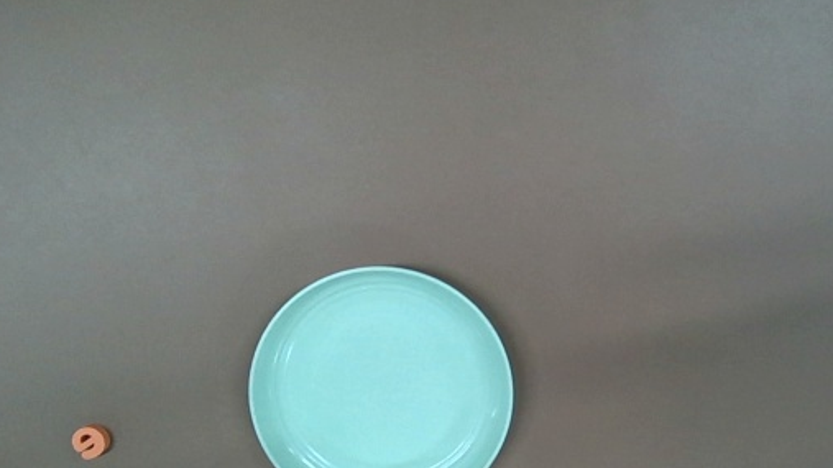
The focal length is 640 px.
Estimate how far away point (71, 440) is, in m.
0.50
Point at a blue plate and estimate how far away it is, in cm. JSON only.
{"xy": [383, 375], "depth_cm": 49.4}
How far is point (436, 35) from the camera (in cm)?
45.5
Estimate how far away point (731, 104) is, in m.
0.47
